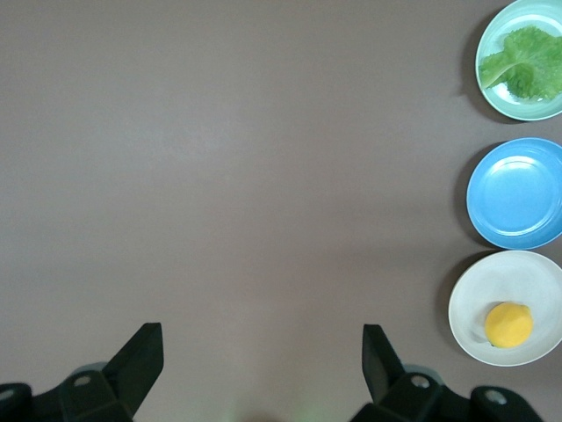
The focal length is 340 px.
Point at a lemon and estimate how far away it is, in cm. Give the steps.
Location: (507, 324)
Opposite edges: (509, 301), (509, 347)
Span in the image = 347 - 301 = 46 px
Physical span ~ 8.0 cm
Depth = focal length * physical span / span in the image = 340 * 8.0 / 46 = 59.1 cm
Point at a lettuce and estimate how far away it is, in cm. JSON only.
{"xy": [527, 72], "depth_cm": 56.5}
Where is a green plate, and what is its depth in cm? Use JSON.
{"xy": [517, 112], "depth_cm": 58.4}
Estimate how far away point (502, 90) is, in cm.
58.6
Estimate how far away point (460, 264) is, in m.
0.64
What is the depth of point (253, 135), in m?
0.62
